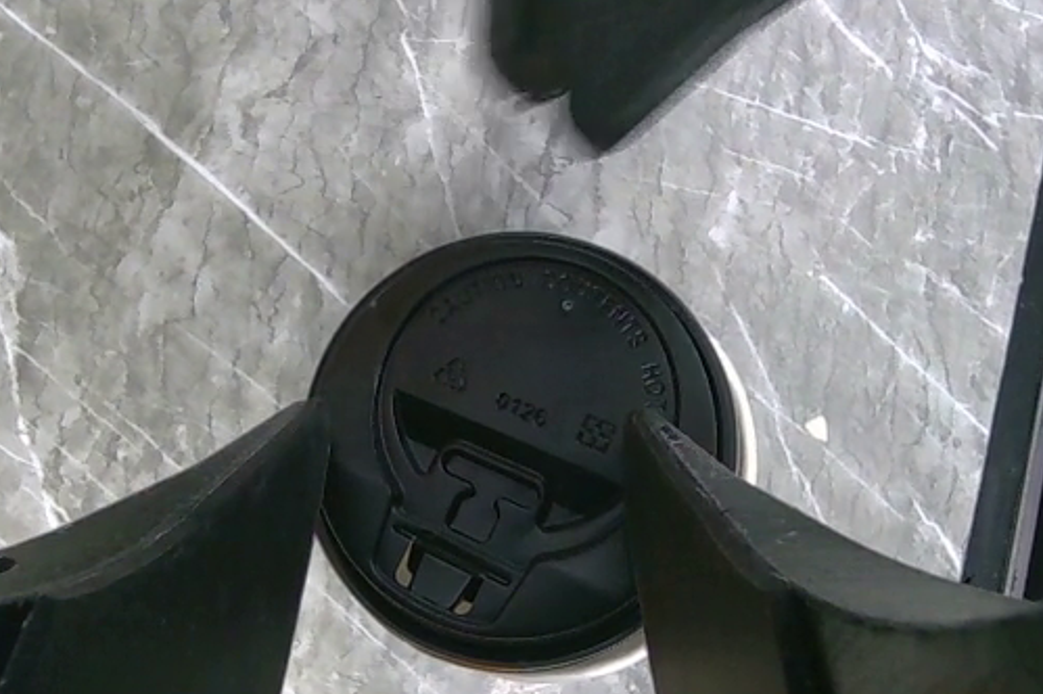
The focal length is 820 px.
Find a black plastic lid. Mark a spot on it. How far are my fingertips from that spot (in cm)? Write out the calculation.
Where the fingertips would meet: at (472, 426), depth ≈ 14.9 cm
Black plastic lid: at (481, 381), depth ≈ 16.3 cm
Forward = object depth − fingertip depth = 16.3 − 14.9 = 1.4 cm
Right of the fingertips ≈ 0.1 cm
Down from the fingertips ≈ -0.7 cm
Distance = √(forward² + right² + down²) = √(1.4² + 0.1² + (-0.7)²) = 1.6 cm
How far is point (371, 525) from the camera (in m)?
0.154
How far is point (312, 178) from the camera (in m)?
0.278
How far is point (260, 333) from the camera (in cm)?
26.8
